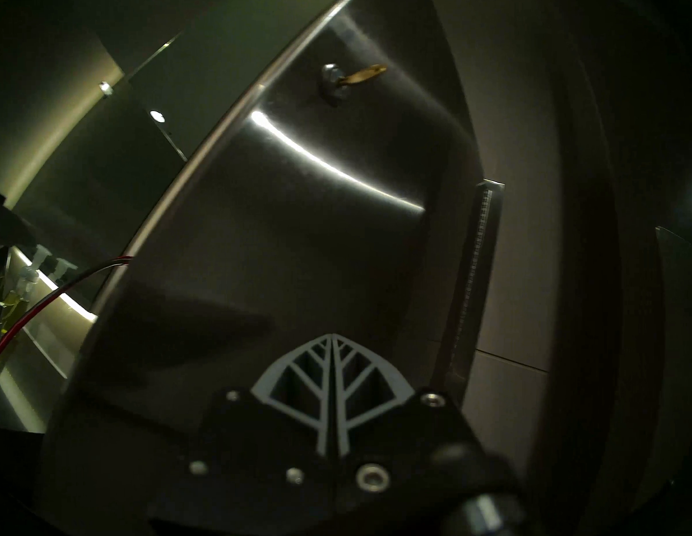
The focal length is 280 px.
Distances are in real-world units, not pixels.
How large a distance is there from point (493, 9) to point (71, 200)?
57.36 inches

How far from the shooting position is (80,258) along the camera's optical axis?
1.623 feet

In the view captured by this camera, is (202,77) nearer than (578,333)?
No

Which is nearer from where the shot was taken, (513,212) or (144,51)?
(513,212)

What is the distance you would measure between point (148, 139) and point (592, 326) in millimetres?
990

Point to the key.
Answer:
(363, 75)

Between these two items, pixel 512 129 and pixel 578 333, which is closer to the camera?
pixel 578 333

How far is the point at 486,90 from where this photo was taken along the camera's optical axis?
2.020ft

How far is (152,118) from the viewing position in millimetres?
669

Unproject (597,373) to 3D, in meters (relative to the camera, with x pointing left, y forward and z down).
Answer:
(-0.350, 0.337, 0.147)

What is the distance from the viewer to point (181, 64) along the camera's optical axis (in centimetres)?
77.3

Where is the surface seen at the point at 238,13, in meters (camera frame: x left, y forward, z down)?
(0.351, 0.773, -0.847)

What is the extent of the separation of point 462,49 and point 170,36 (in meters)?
0.947

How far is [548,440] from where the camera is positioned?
324mm

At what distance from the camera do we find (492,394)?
361 millimetres

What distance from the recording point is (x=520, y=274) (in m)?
0.425

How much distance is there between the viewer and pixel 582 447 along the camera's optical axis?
0.308 m

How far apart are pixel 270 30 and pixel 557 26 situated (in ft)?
3.177
